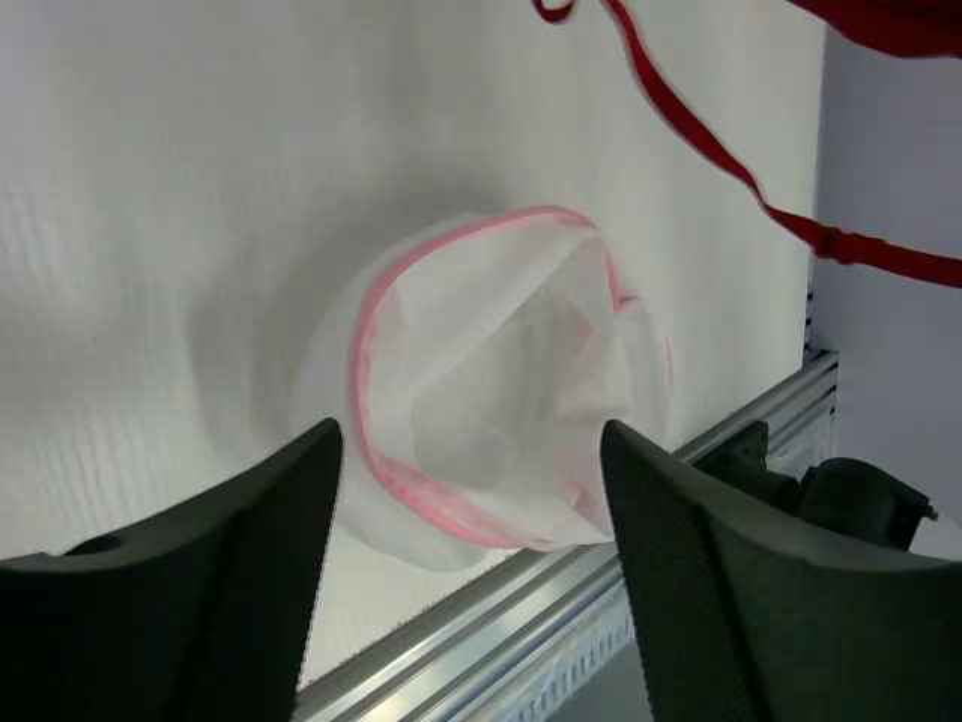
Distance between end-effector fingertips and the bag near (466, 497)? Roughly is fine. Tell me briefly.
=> Something like 3 in.
